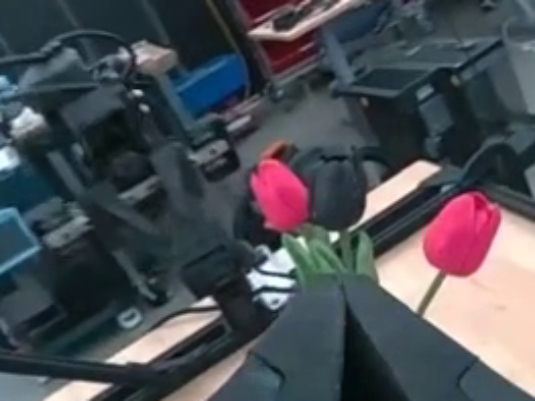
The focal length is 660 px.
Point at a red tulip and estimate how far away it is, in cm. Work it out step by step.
Position in the image: (281, 192)
Endpoints: (266, 159), (295, 228)
Size in the image = √((295 - 266)² + (228 - 159)²) = 75 px
Physical size ≈ 4.9 cm
Depth = focal length · physical size / size in the image = 660 · 4.9 / 75 = 43.1 cm
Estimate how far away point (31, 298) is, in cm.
290.8
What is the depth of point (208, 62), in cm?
468.5
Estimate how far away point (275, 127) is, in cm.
419.6
